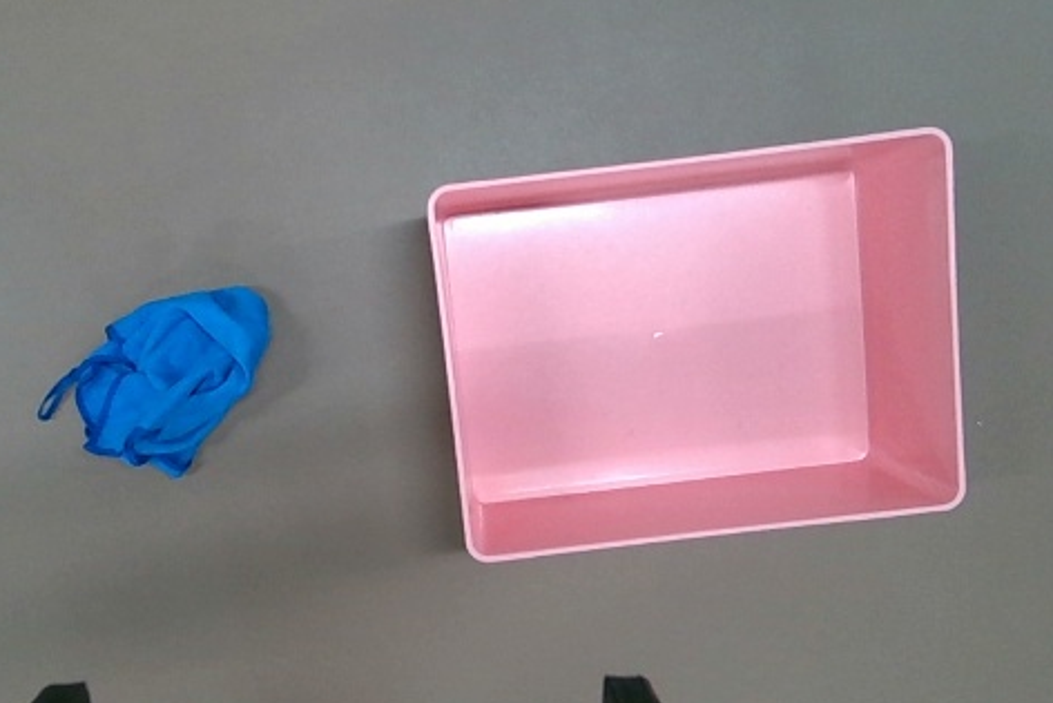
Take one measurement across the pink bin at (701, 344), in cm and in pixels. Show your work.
True size ≈ 34.4 cm
Opposite edges: (449, 375), (956, 316)
Size in pixels = √((956 − 449)² + (375 − 316)²) = 510 px
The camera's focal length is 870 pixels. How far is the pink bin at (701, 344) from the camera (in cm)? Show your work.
Distance = focal length × true size / size in pixels = 870 × 34.4 / 510 = 58.7 cm
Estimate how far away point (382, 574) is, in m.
0.679
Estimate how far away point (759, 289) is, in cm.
64.0
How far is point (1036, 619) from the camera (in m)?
0.670
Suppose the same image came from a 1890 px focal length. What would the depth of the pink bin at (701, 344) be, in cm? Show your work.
Distance = focal length × true size / size in pixels = 1890 × 34.4 / 510 = 127.5 cm
